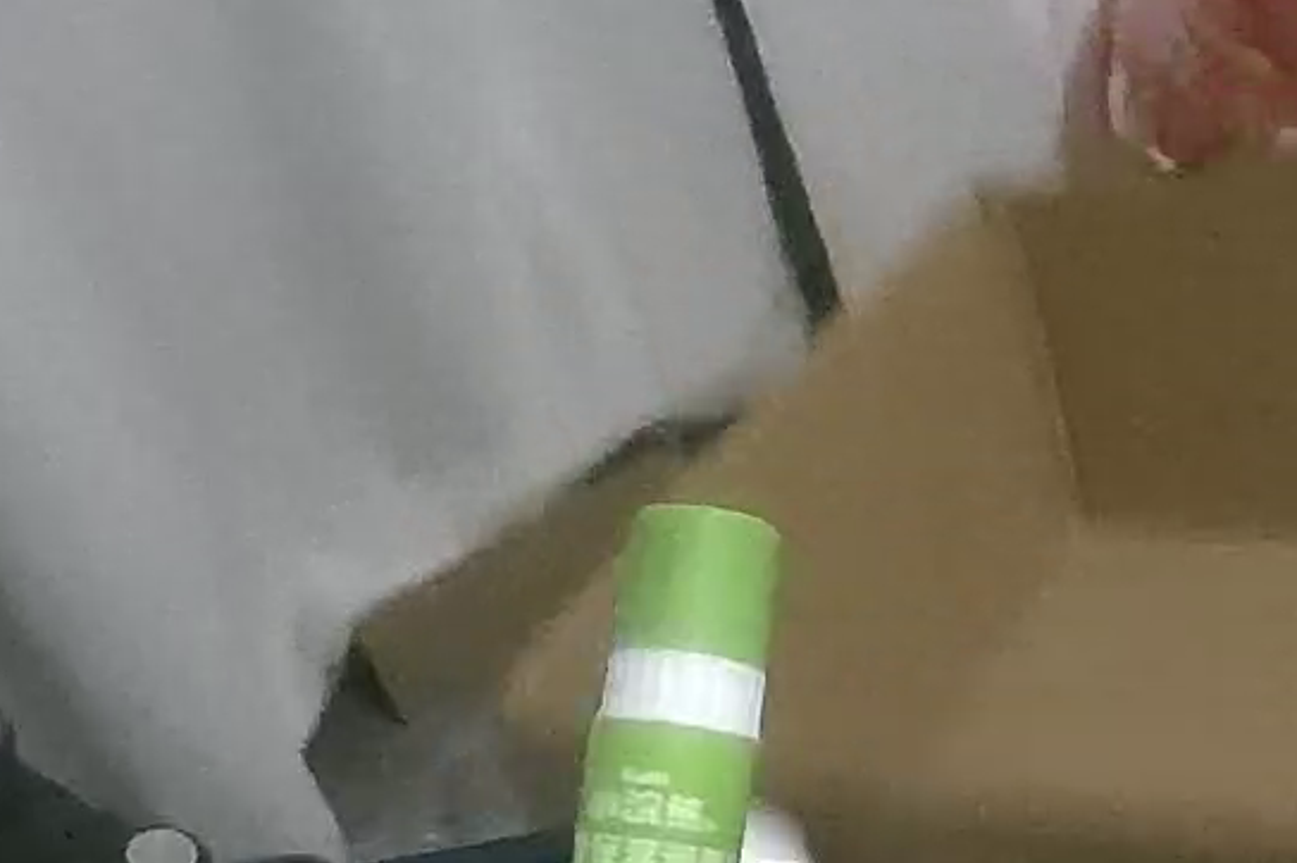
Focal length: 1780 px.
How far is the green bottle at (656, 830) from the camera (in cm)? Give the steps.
True size ~ 1.4 cm
Edge pixels: (578, 819), (741, 842)
Size in the image = sqrt((741 - 578)**2 + (842 - 819)**2) = 165 px
Depth = focal length * true size / size in the image = 1780 * 1.4 / 165 = 15.1 cm
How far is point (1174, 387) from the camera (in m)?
0.446
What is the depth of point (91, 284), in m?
1.075
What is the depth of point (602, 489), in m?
1.386
